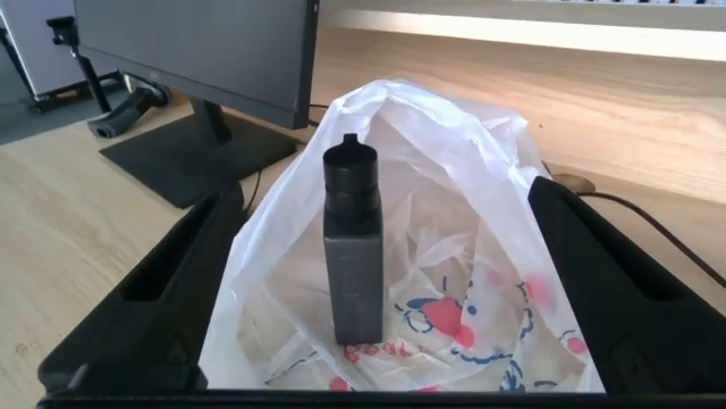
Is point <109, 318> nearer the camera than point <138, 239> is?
Yes

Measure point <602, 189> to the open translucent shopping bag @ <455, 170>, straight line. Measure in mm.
Straight line: 226 mm.

